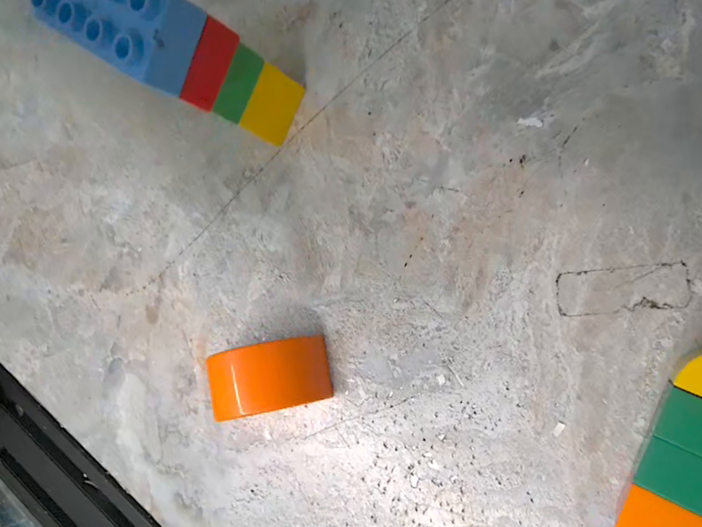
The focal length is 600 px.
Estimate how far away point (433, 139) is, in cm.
29.6
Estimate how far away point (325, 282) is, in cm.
31.8
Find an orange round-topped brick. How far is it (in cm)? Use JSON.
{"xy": [274, 375], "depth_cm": 29.3}
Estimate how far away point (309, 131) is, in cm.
32.2
